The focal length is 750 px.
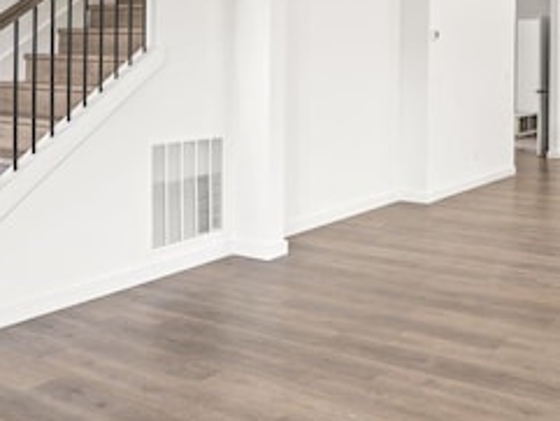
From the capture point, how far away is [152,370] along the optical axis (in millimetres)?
3472

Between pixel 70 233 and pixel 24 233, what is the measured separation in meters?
0.28

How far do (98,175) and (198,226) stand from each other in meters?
0.94

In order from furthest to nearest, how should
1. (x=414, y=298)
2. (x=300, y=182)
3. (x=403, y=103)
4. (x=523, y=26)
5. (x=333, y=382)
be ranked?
(x=523, y=26) → (x=403, y=103) → (x=300, y=182) → (x=414, y=298) → (x=333, y=382)

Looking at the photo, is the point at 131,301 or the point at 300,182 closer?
the point at 131,301

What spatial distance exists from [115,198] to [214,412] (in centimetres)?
195

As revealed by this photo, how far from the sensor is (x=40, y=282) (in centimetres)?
428

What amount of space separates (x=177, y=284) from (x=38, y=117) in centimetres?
133

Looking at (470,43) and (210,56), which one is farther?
(470,43)

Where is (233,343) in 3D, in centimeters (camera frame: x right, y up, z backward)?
(-20, -61, -376)

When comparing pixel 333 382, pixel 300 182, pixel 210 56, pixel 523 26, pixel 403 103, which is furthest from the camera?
pixel 523 26

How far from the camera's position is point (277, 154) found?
5331 millimetres

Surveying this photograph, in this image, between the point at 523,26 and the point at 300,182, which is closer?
the point at 300,182

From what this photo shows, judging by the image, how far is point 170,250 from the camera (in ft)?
16.6

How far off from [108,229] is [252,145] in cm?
118

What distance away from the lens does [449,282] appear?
4.62 metres

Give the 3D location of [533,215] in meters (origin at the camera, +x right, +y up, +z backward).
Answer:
(2.29, -0.04, -6.62)

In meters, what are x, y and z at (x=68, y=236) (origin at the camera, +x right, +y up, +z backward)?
(-1.13, -0.11, -4.39)

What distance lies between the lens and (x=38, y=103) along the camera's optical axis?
508cm

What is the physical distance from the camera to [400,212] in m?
6.83

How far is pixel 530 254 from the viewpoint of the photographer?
522 cm

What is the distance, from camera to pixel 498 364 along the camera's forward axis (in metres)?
3.35

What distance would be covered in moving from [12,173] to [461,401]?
2.51 metres
